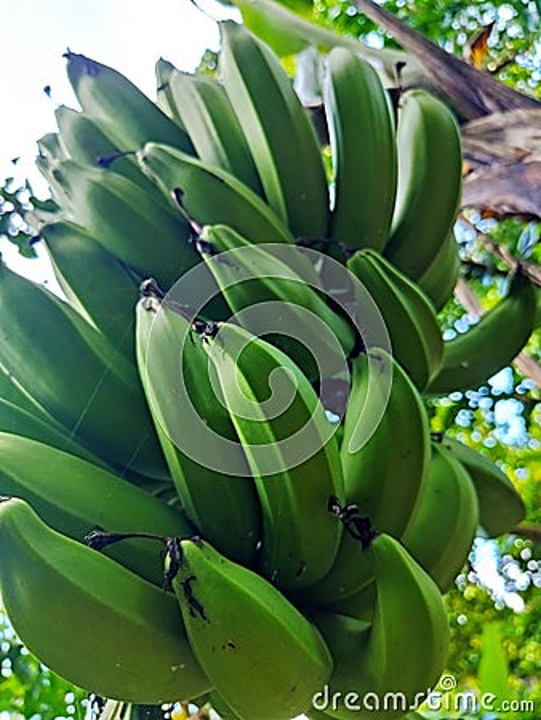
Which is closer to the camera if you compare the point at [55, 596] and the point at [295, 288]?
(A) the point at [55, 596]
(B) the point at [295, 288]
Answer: (A)
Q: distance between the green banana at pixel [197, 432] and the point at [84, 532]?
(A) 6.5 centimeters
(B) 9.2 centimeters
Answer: (A)
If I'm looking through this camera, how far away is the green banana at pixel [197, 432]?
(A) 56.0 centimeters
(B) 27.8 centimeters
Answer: (A)
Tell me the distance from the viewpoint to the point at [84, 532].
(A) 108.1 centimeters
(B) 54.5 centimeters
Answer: (B)
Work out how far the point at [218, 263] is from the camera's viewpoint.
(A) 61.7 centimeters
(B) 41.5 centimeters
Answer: (A)
